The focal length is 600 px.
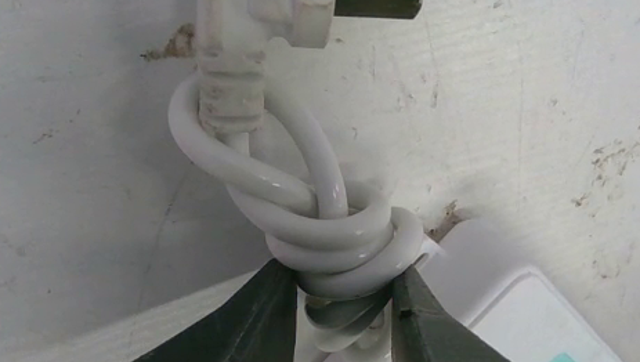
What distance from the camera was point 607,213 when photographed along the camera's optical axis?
0.212 meters

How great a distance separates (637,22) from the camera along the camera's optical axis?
176 mm

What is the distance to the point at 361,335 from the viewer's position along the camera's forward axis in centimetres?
14.1

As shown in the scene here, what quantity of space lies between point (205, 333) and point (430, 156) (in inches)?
3.56

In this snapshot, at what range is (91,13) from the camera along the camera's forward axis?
11.6 cm

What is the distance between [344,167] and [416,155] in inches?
0.86

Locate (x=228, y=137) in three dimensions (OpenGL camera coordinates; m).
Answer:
(-0.018, 0.009, -0.122)

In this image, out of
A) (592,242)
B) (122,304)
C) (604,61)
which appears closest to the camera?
(122,304)

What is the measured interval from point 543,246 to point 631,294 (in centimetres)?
7.3

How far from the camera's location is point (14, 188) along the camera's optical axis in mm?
124

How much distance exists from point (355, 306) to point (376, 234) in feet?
0.063

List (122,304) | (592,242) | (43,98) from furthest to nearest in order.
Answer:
1. (592,242)
2. (122,304)
3. (43,98)

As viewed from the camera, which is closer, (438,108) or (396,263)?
(396,263)

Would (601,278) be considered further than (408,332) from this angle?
Yes

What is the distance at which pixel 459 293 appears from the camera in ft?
0.526

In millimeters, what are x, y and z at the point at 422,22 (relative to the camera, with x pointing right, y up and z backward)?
(25, 38, -146)

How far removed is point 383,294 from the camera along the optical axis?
0.136 meters

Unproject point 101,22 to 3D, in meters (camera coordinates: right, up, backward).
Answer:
(-0.041, 0.030, -0.117)

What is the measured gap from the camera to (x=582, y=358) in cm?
18.1

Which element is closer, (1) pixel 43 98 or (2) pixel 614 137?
(1) pixel 43 98

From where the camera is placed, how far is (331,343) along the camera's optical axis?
14.0 cm

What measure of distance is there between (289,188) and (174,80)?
3.3 cm

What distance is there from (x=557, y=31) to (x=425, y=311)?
100mm
